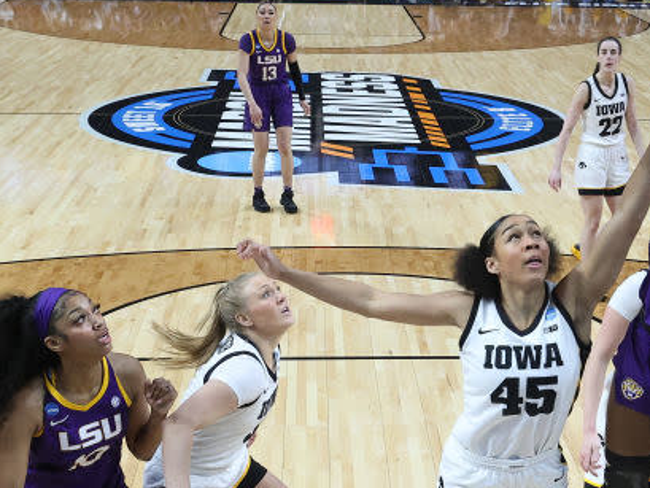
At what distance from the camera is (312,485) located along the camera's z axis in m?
5.61

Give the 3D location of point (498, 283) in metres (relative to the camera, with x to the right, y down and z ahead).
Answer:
(0.48, 0.11, 3.37)

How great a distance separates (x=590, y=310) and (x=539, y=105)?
11154 millimetres

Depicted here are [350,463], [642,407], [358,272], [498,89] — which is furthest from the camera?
[498,89]

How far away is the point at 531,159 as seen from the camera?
11716 millimetres

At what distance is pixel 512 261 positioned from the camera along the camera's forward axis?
10.6 feet

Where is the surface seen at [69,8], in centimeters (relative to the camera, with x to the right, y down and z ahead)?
(-460, -423, 2289)

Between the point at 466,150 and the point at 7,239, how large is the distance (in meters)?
4.83

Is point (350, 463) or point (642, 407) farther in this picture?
point (350, 463)

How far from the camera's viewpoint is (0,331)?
337cm

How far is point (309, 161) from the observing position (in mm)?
11747

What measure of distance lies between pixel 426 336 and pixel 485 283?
166 inches

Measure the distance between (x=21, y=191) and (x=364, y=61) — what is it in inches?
303

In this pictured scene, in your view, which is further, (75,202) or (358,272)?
(75,202)

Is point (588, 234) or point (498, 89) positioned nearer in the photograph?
point (588, 234)

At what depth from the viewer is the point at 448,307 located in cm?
339

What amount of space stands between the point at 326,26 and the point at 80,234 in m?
12.2

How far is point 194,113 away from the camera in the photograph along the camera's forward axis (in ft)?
44.7

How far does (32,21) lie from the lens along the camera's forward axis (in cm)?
2105

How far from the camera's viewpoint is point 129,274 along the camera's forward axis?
8414 mm

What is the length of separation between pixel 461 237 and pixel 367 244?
731 mm

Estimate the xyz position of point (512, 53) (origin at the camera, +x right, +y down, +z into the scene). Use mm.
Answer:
(2803, -2834, 18152)

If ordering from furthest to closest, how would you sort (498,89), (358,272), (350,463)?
(498,89), (358,272), (350,463)
